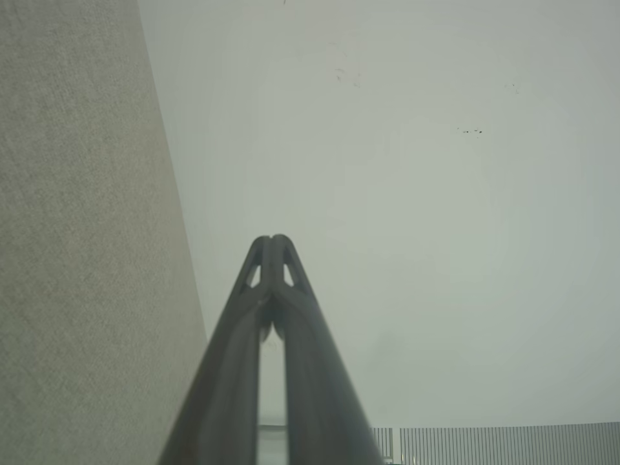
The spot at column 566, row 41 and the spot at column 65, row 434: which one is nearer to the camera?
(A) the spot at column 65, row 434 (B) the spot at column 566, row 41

A

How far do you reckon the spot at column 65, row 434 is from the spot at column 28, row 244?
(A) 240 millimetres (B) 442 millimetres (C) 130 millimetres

C

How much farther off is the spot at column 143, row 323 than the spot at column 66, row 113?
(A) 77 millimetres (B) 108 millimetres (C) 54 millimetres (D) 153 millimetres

B

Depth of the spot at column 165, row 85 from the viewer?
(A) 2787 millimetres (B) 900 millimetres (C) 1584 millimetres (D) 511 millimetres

D

